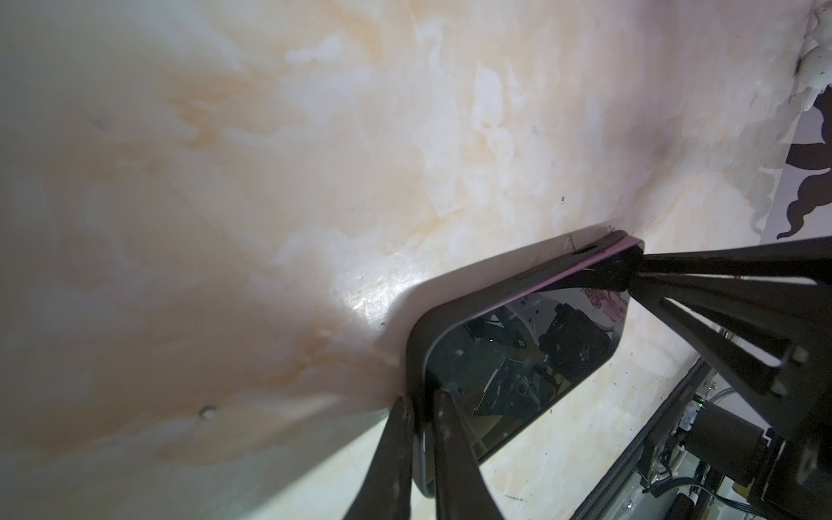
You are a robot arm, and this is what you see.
Query: Report the case seen at (x=416, y=342)'s offset above or below the gripper's aim line in the end effector's frame. Use a full sentence.
Result: For the arm to point straight at the case seen at (x=416, y=342), its up/down shift in the gripper's own frame is 21 mm up.
Query: How far must you still advance to be level with the case seen at (x=416, y=342)? Use a full sentence.
Result: The approach-axis offset between the TCP and the case seen at (x=416, y=342) is 9 mm.
